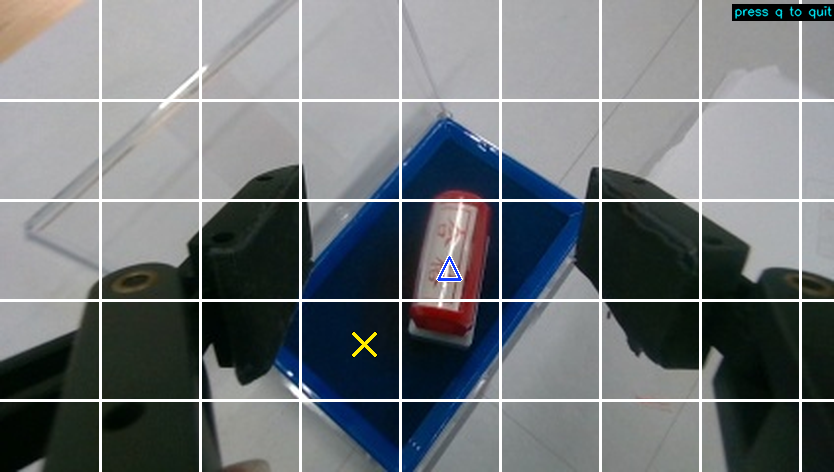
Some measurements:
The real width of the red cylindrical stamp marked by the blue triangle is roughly 2.2 centimetres.
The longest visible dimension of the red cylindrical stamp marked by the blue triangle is 5.4 centimetres.
